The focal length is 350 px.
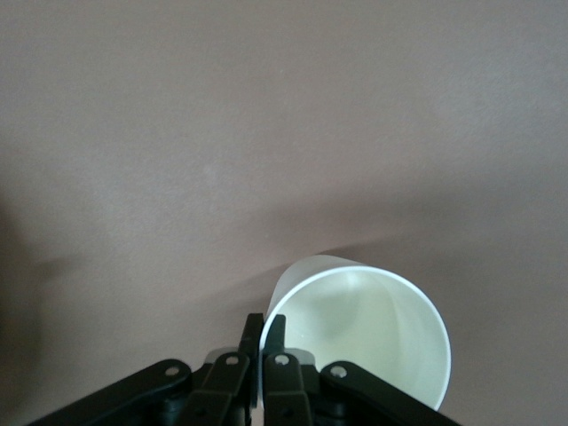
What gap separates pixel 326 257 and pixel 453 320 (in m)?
0.103

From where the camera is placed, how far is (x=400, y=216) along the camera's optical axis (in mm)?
233

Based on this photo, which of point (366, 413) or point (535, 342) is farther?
point (535, 342)

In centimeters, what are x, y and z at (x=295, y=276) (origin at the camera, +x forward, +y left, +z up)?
(17.3, -0.4, -3.0)

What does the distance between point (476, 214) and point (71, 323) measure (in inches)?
11.27

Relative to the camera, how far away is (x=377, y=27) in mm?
228

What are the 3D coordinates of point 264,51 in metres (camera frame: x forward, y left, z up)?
(0.228, 0.015, 0.110)

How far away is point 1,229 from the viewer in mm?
230

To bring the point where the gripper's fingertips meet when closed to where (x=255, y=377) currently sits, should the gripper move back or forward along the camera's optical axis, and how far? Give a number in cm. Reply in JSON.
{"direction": "back", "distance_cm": 3.4}

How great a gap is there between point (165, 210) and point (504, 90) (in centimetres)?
24.3

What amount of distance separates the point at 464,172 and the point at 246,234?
154 millimetres

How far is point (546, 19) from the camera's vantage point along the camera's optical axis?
229 mm

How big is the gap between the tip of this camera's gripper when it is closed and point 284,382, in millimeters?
63

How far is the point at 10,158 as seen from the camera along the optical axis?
0.229 m

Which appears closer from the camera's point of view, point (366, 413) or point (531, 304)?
point (366, 413)

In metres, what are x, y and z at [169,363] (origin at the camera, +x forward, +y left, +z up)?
(0.114, 0.039, -0.049)

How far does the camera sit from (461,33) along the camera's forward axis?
9.00 inches

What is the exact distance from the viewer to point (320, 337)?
8.46 inches

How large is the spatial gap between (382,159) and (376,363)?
128 millimetres

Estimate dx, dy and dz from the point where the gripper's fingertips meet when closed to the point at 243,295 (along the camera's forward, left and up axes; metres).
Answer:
(0.069, 0.019, 0.009)

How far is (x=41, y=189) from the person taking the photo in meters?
0.230

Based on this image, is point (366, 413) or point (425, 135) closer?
point (366, 413)

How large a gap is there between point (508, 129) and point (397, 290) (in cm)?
15.3

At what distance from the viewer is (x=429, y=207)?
0.233m

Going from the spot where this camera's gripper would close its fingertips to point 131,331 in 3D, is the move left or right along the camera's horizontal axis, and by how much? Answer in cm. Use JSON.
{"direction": "left", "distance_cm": 9.6}
